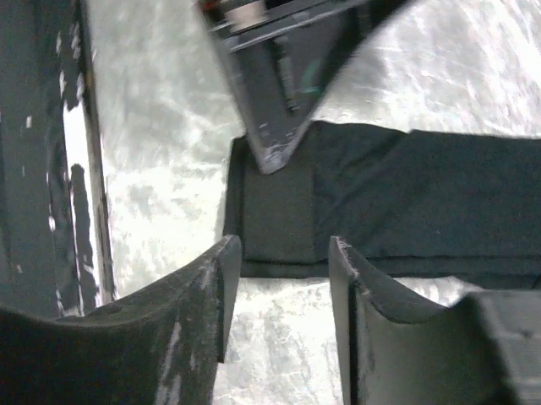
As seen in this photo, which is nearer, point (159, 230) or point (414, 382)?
point (414, 382)

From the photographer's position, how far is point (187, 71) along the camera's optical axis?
0.22m

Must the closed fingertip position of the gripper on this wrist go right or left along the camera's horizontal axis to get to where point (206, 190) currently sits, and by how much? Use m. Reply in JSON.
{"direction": "left", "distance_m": 0.042}

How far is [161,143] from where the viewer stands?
0.21 metres

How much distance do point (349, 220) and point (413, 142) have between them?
0.226ft

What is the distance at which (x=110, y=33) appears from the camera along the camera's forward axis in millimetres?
210

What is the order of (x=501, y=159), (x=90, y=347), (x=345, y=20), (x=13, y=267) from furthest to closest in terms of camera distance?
(x=501, y=159) > (x=13, y=267) > (x=345, y=20) > (x=90, y=347)

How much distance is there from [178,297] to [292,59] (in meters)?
0.11

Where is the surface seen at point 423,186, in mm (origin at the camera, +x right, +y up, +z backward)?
(98, 10, -227)

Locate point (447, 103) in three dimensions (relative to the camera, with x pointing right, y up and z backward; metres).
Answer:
(0.123, 0.069, -0.244)

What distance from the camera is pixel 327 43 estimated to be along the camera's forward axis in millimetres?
155

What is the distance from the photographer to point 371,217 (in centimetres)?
21.7

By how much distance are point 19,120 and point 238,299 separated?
0.490 feet

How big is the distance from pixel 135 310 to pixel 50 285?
0.14 meters

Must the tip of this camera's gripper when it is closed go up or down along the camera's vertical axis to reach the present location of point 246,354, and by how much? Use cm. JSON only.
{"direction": "down", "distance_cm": 6.9}

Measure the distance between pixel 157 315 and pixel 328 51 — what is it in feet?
0.43

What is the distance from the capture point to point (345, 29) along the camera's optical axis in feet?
0.51

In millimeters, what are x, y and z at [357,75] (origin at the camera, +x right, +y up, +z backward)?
(57, 83, -234)

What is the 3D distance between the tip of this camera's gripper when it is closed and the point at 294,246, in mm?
56

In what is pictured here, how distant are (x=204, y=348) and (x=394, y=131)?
17.7cm

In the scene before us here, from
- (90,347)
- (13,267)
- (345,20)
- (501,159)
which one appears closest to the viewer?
(90,347)

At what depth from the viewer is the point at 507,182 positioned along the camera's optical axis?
9.04 inches

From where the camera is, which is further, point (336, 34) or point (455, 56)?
point (455, 56)

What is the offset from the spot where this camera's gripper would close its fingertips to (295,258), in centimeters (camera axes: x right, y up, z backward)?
(0.8, -1.3, -5.5)

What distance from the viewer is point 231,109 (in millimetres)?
218

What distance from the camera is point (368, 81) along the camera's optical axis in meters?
0.23
